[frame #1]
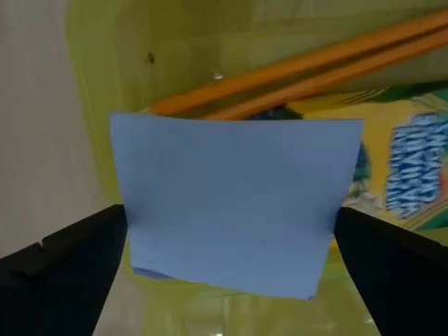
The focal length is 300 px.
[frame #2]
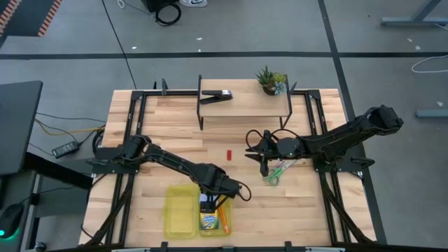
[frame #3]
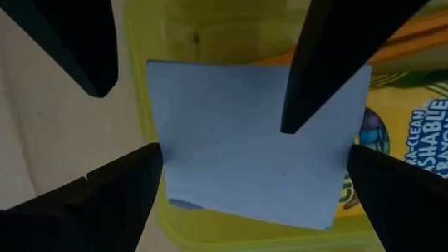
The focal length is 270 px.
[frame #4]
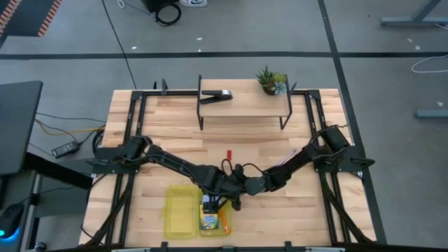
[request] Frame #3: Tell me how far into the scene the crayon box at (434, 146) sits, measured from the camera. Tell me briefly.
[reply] Around 0.145 metres.
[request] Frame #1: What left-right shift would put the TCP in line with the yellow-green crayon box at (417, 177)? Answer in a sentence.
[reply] It's 0.093 metres to the right.
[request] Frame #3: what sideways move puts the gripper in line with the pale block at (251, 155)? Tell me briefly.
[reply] For the pale block at (251, 155): 0.004 metres to the left.
